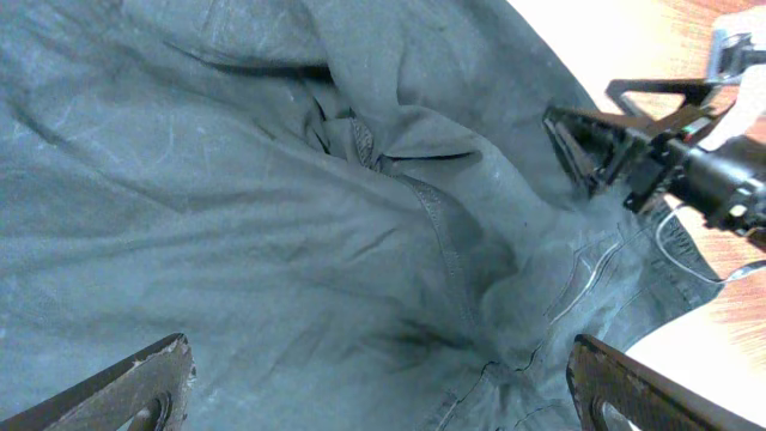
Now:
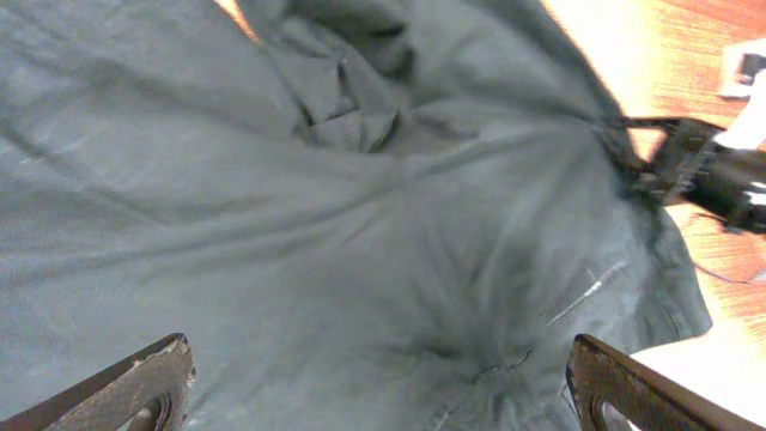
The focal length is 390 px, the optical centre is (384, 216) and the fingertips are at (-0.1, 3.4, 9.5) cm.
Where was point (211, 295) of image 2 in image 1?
[223, 283]
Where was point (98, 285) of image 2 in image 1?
[110, 272]
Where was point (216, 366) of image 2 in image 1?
[225, 354]
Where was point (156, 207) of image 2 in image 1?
[170, 197]
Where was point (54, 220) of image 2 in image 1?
[69, 206]
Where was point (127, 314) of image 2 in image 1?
[138, 301]
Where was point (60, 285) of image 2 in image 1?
[72, 272]
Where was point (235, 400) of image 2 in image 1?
[245, 386]
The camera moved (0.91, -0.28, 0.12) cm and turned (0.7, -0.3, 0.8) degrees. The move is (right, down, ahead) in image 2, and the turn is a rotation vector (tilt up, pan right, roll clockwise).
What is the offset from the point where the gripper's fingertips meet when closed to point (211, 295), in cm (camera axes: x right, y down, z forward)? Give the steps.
In image 1: (223, 283)
Lens distortion: small
Corrected for the turn = (223, 283) rotated by (-0.7, 0.3, -0.8) degrees = (226, 290)
Parallax in x = 226 − 211 = 15 px
Pixels from centre = 226 − 384 = -158 px
Depth = (focal length × move right − pixels from centre × move ahead) ÷ parallax = (390 × 0.91 − (-158) × 0.12) ÷ 15 = (354.9 − (-18.96)) ÷ 15 = 373.86 ÷ 15 = 24.9 cm
Right of the camera = (x − centre x) × depth ÷ focal length = (211 − 384) × 24.9 ÷ 390 = -11.0 cm
Down from the camera = (y − centre y) × depth ÷ focal length = (295 − 216) × 24.9 ÷ 390 = 5.0 cm
From the fingertips = (right, down, depth) − fingertips = (-11.0, 5.0, 24.9) − (-0.1, 3.4, 9.5) = (-10.9, 1.6, 15.4) cm
Between the fingers? no
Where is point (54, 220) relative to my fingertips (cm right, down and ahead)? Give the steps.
In image 1: (69, 206)
Lens distortion: small
Corrected for the turn = (69, 206) rotated by (-0.7, 0.3, -0.8) degrees = (72, 215)
Parallax in x = 72 − 54 = 18 px
Pixels from centre = 72 − 384 = -312 px
Depth = (focal length × move right − pixels from centre × move ahead) ÷ parallax = (390 × 0.91 − (-312) × 0.12) ÷ 18 = (354.9 − (-37.44)) ÷ 18 = 392.34 ÷ 18 = 21.8 cm
Right of the camera ≈ -18.7 cm
Down from the camera ≈ 0.2 cm
From the fingertips = (right, down, depth) − fingertips = (-18.7, 0.2, 21.8) − (-0.1, 3.4, 9.5) = (-18.6, -3.2, 12.3) cm
Between the fingers? no
